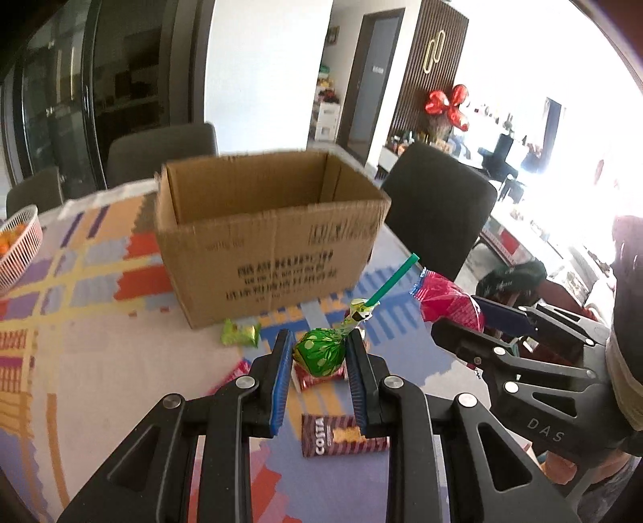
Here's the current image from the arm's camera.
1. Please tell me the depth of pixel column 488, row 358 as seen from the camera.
Approximately 10.0 cm.
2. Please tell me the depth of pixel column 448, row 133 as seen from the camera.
Approximately 212.7 cm.
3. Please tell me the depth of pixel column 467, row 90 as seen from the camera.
Approximately 175.2 cm.
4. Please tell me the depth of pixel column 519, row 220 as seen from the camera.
Approximately 167.4 cm.
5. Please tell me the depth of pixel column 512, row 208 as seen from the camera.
Approximately 170.0 cm.
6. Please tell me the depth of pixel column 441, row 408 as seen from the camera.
Approximately 6.7 cm.
